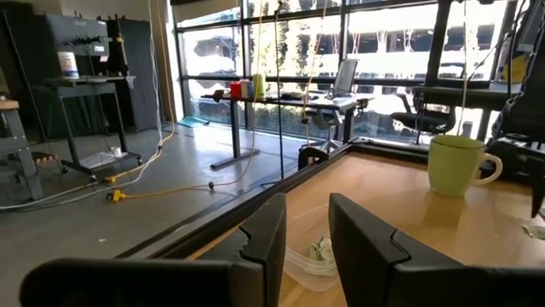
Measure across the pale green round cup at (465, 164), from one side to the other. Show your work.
True span ≈ 10.4 cm
Opposite edges: (465, 137), (465, 192)
Span in the image = 192 - 137 = 55 px
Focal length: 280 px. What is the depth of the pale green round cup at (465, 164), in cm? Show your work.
Depth = focal length · true span / span in the image = 280 · 10.4 / 55 = 52.9 cm
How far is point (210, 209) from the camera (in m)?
2.096
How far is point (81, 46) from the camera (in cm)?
245.8
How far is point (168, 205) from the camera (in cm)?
214.4
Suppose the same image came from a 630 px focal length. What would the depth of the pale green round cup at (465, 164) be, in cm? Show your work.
Depth = focal length · true span / span in the image = 630 · 10.4 / 55 = 119.1 cm
